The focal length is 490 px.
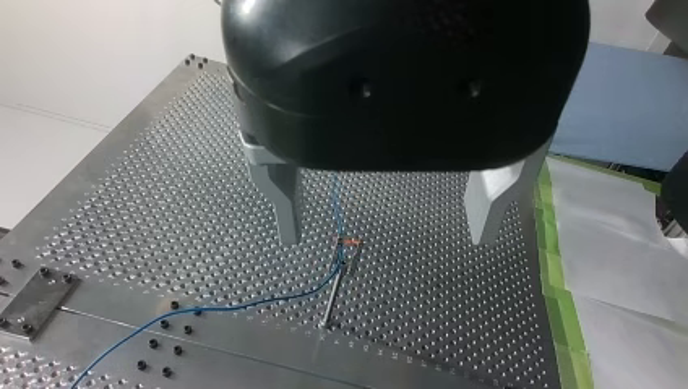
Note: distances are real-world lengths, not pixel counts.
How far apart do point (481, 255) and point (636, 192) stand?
1.699 ft

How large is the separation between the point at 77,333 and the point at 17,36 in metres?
1.610

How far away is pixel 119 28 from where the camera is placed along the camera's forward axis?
1654 millimetres

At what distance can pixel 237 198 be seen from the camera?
32.44 inches

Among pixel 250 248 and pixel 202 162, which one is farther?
pixel 202 162

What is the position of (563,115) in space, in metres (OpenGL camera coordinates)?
(0.534, 0.235, -1.234)

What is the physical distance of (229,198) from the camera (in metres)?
0.820

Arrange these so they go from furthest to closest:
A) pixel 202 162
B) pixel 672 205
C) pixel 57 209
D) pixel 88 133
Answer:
1. pixel 88 133
2. pixel 672 205
3. pixel 202 162
4. pixel 57 209

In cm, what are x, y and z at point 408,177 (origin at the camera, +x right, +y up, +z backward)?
(11.5, 6.4, -96.9)

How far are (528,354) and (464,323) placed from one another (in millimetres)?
96

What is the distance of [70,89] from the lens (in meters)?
1.852

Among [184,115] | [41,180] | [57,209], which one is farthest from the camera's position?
[41,180]

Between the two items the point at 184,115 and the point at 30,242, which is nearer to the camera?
the point at 30,242

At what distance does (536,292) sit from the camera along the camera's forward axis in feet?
2.629

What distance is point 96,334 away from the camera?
59.4 cm

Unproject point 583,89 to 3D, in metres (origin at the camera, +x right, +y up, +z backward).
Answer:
(0.614, 0.315, -1.300)

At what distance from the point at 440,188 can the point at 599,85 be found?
668mm

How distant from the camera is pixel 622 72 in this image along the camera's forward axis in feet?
4.455

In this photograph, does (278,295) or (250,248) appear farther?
(250,248)

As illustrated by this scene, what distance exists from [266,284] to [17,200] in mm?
1355

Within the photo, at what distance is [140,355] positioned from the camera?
58.6 centimetres

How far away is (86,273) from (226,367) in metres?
0.233

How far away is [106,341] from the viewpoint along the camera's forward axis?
591 millimetres
